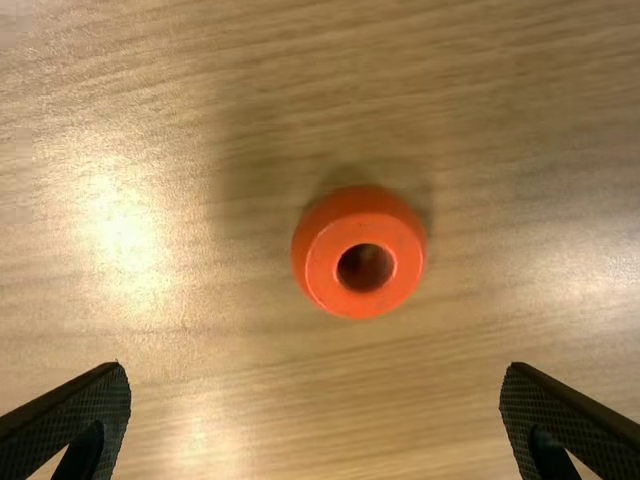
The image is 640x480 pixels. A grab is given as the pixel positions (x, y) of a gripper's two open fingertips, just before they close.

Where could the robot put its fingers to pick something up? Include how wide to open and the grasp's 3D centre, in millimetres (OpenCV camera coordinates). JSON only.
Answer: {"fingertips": [[267, 277], [447, 206]], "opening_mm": 65, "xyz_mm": [14, 0, 131]}

